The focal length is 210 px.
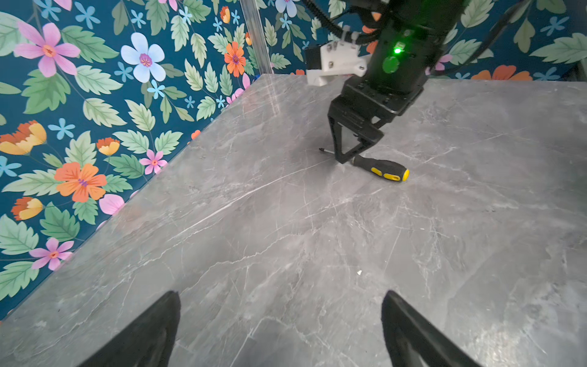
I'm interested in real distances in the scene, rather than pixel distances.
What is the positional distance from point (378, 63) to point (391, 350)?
8.98 inches

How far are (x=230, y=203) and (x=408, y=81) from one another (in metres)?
0.31

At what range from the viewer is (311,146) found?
0.41 m

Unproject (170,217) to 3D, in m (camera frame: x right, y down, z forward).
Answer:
(-0.210, 0.056, 0.389)

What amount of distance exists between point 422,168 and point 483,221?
9.8 cm

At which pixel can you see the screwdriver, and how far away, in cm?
[381,168], 31.5 cm

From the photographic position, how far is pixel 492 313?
0.661ft

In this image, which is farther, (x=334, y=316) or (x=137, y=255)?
(x=137, y=255)

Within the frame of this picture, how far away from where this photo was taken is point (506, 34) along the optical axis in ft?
1.32

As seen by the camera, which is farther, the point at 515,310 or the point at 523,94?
the point at 523,94

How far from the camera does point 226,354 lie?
9.25 inches

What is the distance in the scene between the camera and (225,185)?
406mm

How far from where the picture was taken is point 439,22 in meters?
0.17

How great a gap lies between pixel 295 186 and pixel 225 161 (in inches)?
7.19

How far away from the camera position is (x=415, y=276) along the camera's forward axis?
0.774 feet

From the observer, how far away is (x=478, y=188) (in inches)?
10.97

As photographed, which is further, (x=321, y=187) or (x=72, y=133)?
(x=72, y=133)

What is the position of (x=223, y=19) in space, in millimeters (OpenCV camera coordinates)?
(-161, -433, 569)
